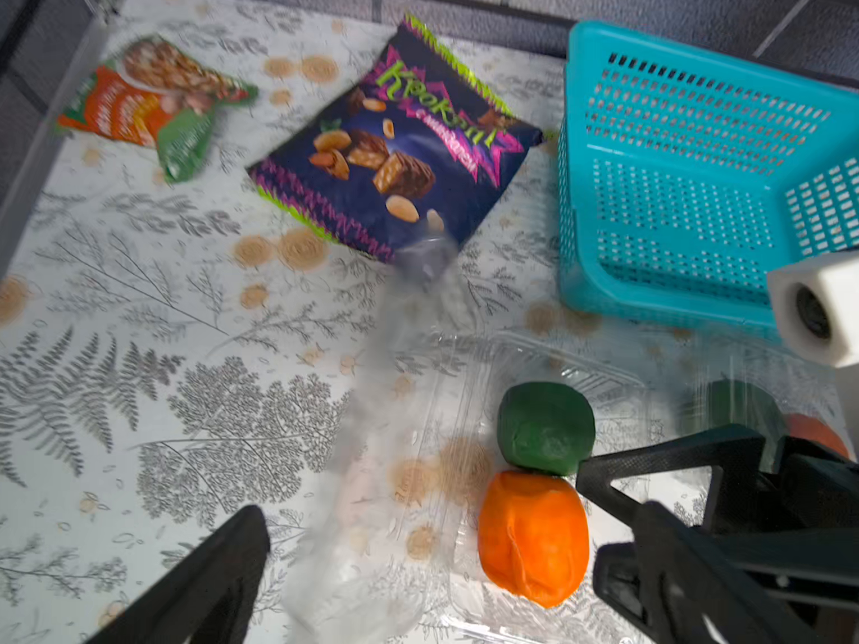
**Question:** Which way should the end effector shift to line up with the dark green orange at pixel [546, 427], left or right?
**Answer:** right

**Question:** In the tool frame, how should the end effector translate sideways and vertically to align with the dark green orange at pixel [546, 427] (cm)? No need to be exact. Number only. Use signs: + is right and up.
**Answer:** [7, -9]

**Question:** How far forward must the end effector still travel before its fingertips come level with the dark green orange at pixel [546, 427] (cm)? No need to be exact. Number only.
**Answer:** 13

